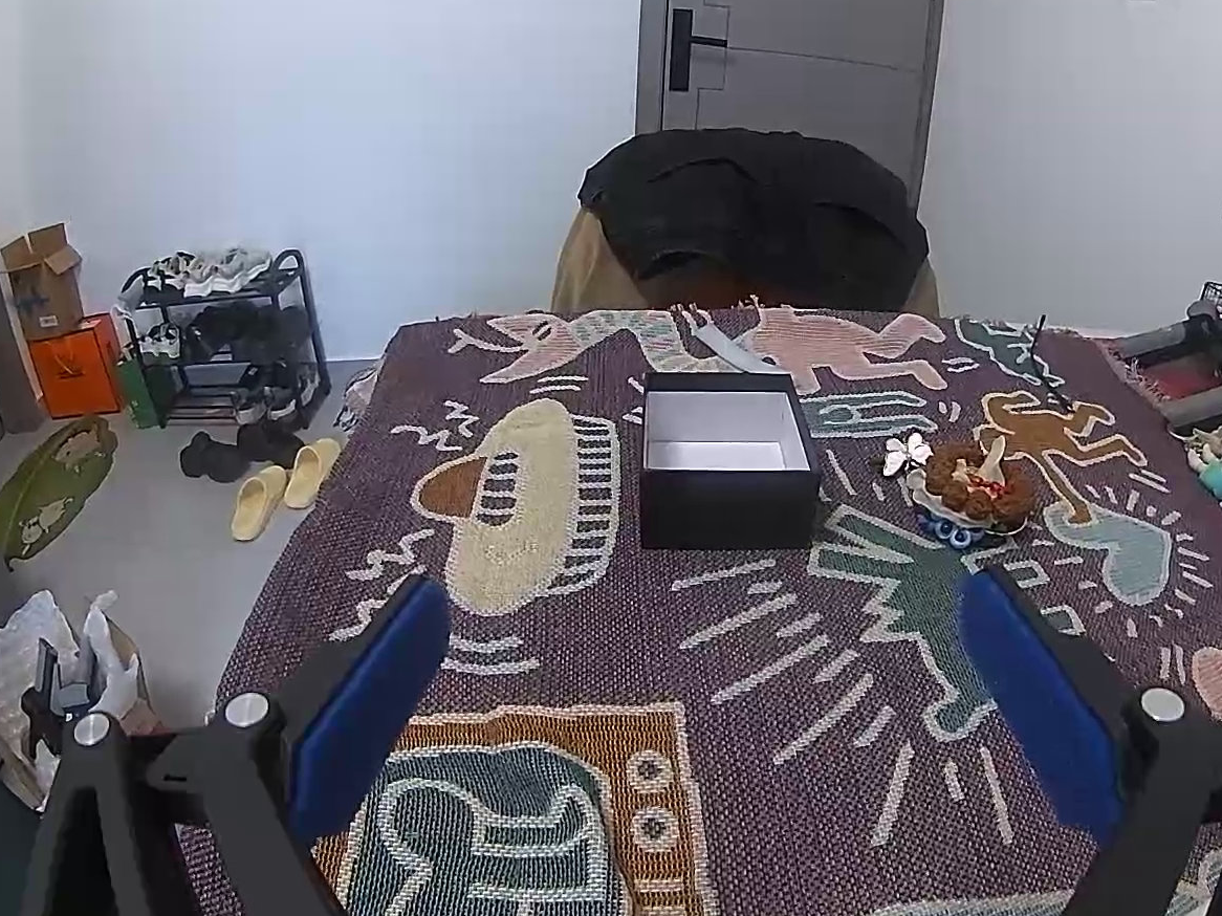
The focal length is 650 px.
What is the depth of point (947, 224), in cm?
176.2
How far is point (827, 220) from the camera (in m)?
0.832
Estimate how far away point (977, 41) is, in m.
1.477
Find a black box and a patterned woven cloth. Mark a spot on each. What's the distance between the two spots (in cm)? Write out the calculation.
Black box: pixel (726, 443), depth ≈ 39.9 cm
Patterned woven cloth: pixel (744, 779), depth ≈ 25.1 cm
Gap across the image ≈ 14.1 cm
Depth gap = 39.9 - 25.1 = 14.8 cm
Straight-line distance = √(gap across the image² + depth gap²) = √(14.1² + 14.8²) = 20.4 cm
